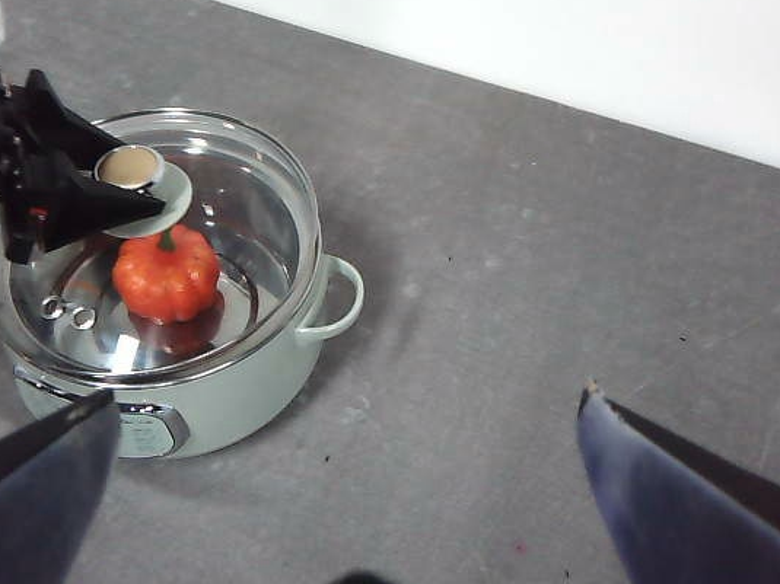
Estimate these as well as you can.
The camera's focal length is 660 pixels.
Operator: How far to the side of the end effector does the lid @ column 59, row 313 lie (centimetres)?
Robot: 22.3 left
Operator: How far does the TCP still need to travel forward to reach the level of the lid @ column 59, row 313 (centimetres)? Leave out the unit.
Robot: 34.7
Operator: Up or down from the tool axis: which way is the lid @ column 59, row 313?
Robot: down
